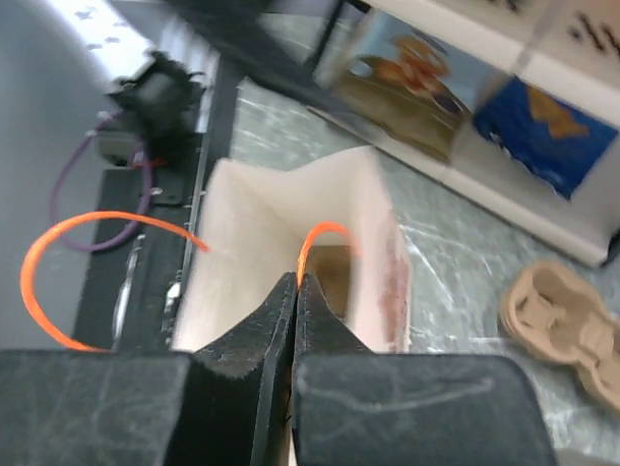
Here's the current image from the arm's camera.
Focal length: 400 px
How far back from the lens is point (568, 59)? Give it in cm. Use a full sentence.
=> Point (568, 59) appears at a camera distance of 35.6 cm.
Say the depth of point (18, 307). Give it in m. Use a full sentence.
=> In camera coordinates, point (18, 307) has a depth of 0.488 m.
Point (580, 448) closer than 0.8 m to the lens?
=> yes
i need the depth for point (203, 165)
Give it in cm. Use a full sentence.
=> Point (203, 165) is at a depth of 56.7 cm.
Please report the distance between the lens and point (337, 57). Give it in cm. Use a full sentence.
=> The range from the camera to point (337, 57) is 60.5 cm.
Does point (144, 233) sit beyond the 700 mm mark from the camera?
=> no
